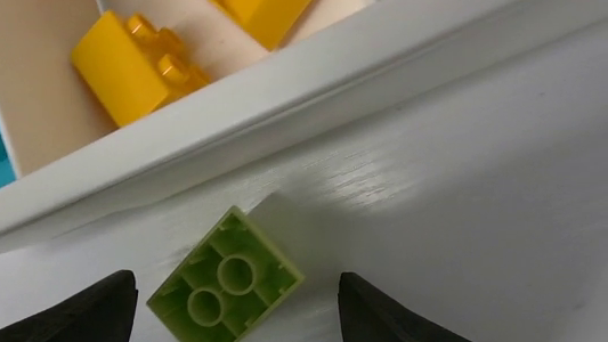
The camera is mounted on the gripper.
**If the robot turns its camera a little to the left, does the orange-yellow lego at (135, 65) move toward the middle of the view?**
yes

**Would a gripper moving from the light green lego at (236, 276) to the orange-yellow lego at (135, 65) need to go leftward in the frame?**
yes

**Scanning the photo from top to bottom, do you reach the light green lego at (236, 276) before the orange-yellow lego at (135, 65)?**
no

